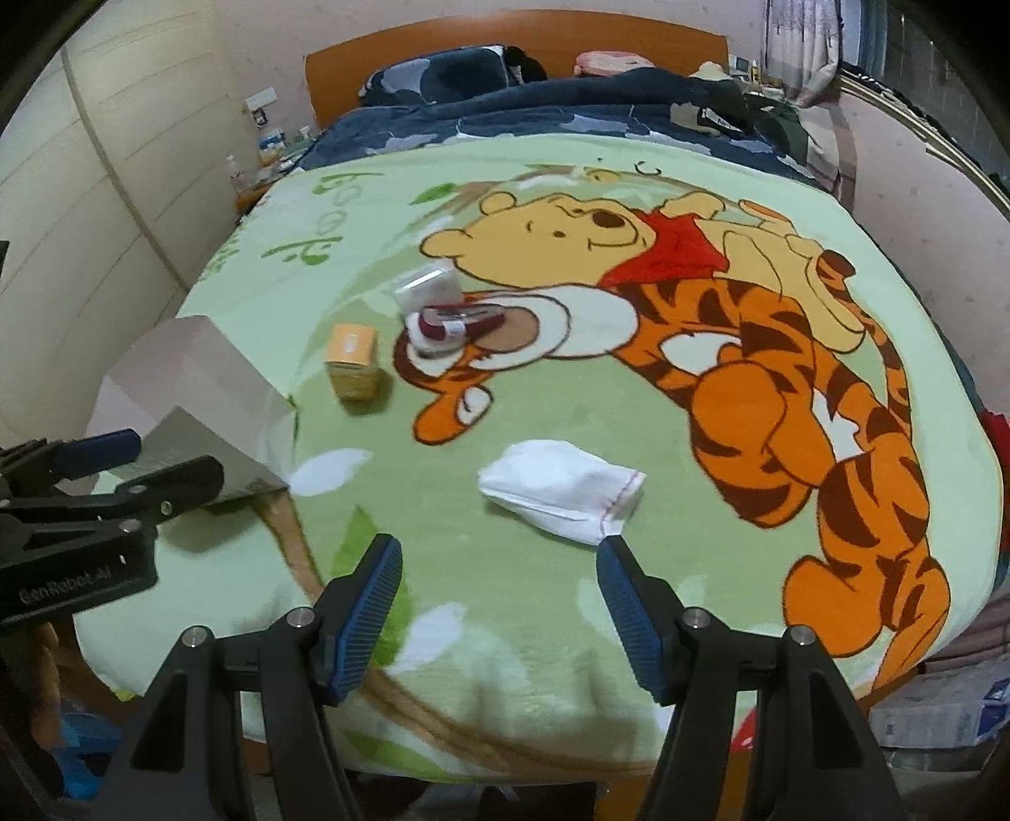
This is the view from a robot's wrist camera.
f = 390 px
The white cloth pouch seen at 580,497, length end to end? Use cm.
Roughly 12.1 centimetres
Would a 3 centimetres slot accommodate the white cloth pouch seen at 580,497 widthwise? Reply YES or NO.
NO
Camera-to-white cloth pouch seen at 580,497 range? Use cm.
Roughly 29.8 centimetres
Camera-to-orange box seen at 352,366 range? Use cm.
Roughly 35.3 centimetres
